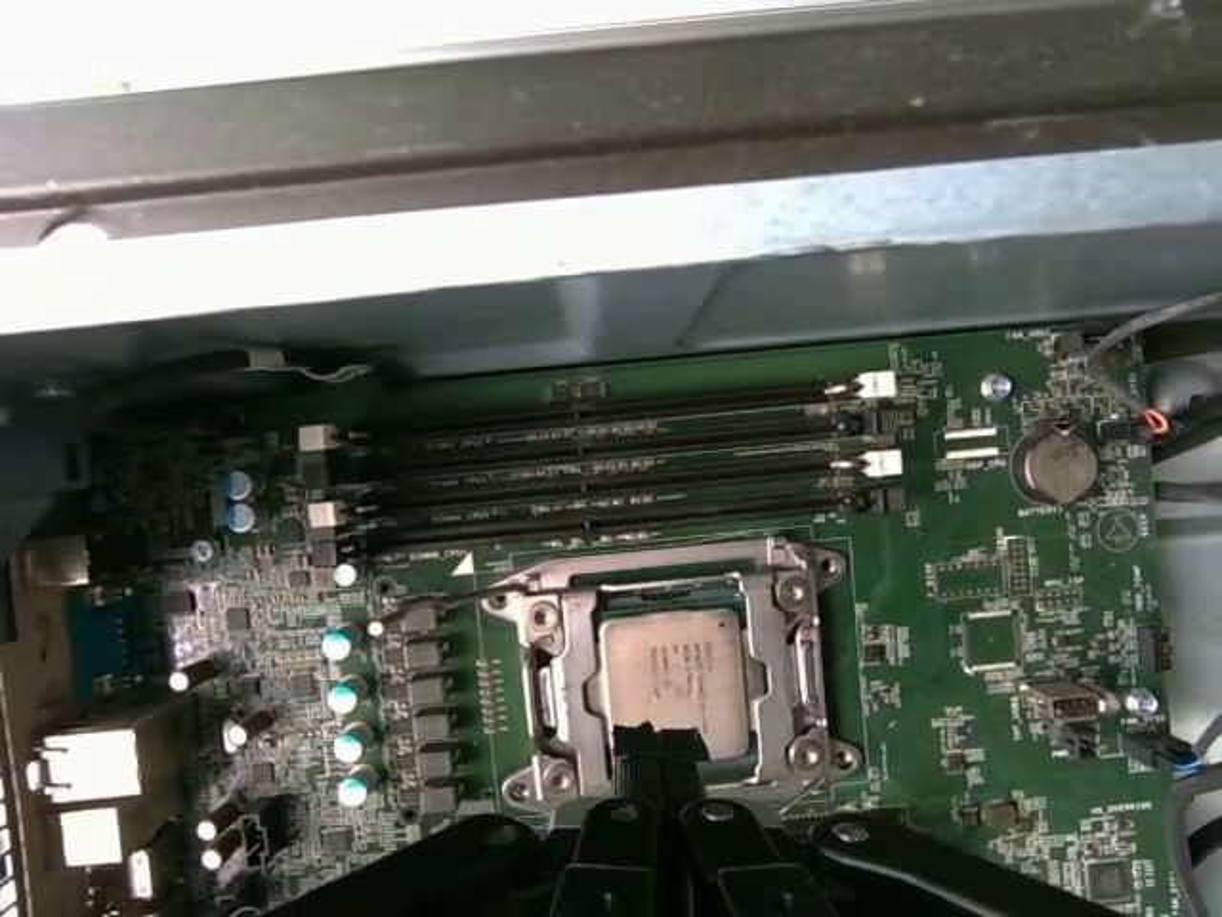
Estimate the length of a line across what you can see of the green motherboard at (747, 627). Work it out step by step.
Real size ≈ 28.9 cm
Opposite edges: (158, 637), (1160, 621)
Size in pixels = √((1160 - 158)² + (637 - 621)²) = 1002 px
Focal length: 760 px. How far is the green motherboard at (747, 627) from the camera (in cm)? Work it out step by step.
Depth = focal length · real size / size in pixels = 760 · 28.9 / 1002 = 21.9 cm
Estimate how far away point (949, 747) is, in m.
0.22
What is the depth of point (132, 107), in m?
0.06
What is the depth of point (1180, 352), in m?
0.23
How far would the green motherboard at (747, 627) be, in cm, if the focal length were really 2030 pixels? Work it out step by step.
Depth = focal length · real size / size in pixels = 2030 · 28.9 / 1002 = 58.5 cm
